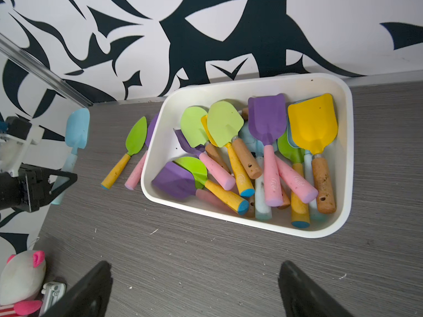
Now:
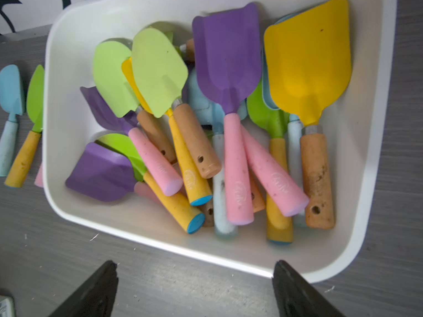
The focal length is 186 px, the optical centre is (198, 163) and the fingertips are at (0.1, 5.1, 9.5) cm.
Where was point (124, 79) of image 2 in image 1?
[201, 126]
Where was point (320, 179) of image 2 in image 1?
[324, 181]
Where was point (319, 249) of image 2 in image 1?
[327, 223]
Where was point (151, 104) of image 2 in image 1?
[216, 140]
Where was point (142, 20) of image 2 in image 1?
[216, 97]
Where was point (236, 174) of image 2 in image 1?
[272, 174]
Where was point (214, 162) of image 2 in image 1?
[258, 167]
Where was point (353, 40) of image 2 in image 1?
[337, 113]
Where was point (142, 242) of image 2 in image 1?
[207, 215]
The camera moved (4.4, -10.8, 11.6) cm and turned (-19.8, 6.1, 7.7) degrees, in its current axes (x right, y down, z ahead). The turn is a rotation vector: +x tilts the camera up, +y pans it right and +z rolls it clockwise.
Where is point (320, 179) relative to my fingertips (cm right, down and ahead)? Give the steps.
In image 1: (324, 181)
Lens distortion: small
With the camera's turn undone = (324, 181) rotated by (19.8, -6.1, -7.7) degrees = (298, 101)
Shift in y = 101 - 179 = -78 px
Pixels from centre = 101 - 163 = -62 px
Depth = (focal length × move down - pixels from centre × move ahead) / shift = (186 × (-10.8) - (-62) × 11.6) / (-78) = (-2008.8 - (-719.2)) / (-78) = -1289.6 / (-78) = 16.5 cm
Right of the camera = (x - centre x) × depth / focal length = (320 - 198) × 16.5 / 186 = 10.8 cm
Down from the camera = (y - centre y) × depth / focal length = (179 - 163) × 16.5 / 186 = 1.4 cm
From the fingertips = (right, down, depth) - fingertips = (10.8, 1.4, 16.5) - (0.1, 5.1, 9.5) = (10.7, -3.7, 7.0) cm
Would closing now pinch that exact spot? no
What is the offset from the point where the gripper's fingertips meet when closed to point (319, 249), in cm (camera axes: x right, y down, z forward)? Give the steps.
In image 1: (327, 223)
Lens distortion: small
With the camera's turn undone = (327, 223) rotated by (19.8, -6.1, -7.7) degrees = (298, 141)
Shift in y = 141 - 249 = -108 px
Pixels from centre = 141 - 163 = -22 px
Depth = (focal length × move down - pixels from centre × move ahead) / shift = (186 × (-10.8) - (-22) × 11.6) / (-108) = (-2008.8 - (-255.2)) / (-108) = -1753.6 / (-108) = 16.2 cm
Right of the camera ≈ 10.7 cm
Down from the camera ≈ 7.1 cm
From the fingertips = (right, down, depth) - fingertips = (10.7, 7.1, 16.2) - (0.1, 5.1, 9.5) = (10.6, 2.0, 6.7) cm
Would closing now pinch that exact spot? no
